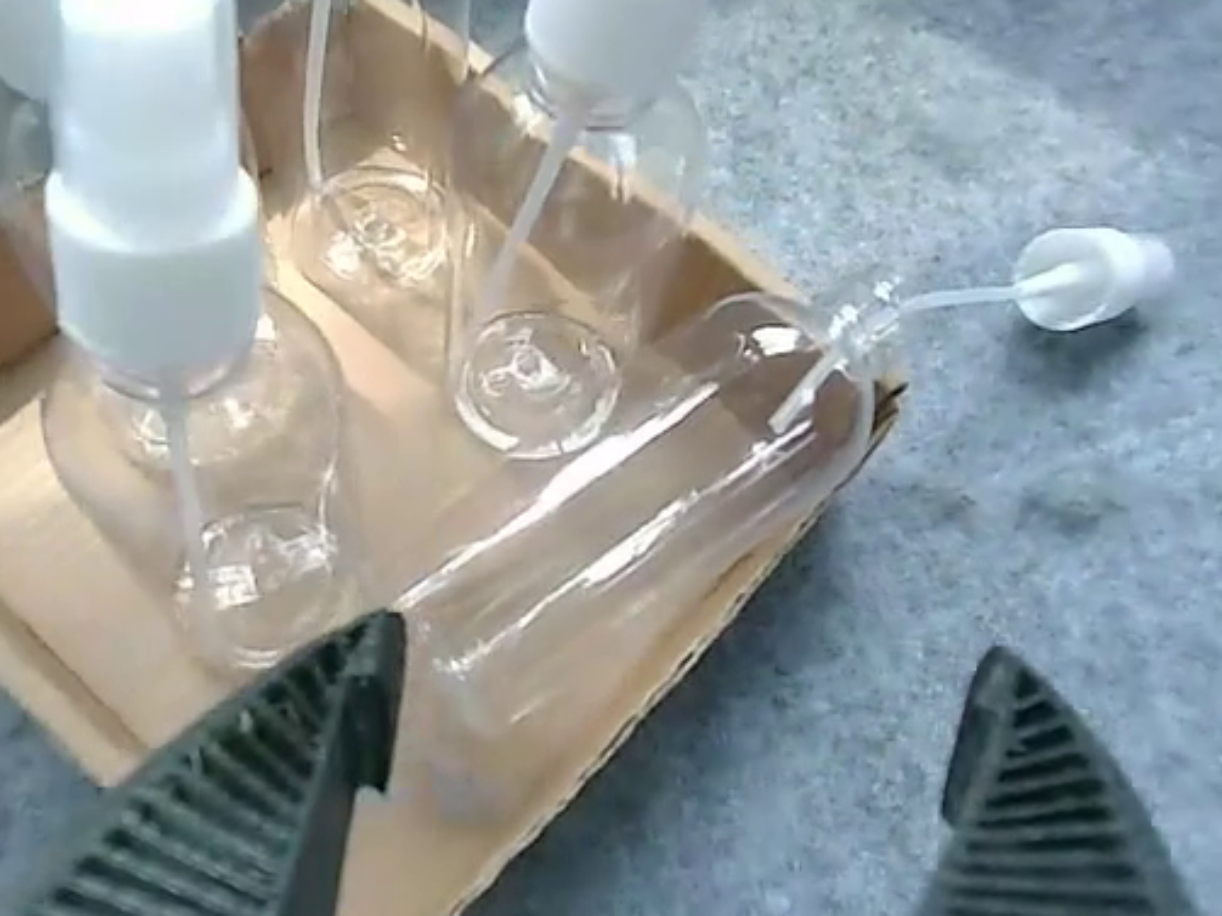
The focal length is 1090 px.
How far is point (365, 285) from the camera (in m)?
0.260
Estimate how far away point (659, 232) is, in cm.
17.5
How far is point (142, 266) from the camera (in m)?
0.122
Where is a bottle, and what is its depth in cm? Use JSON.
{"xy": [576, 134], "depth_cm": 15.8}
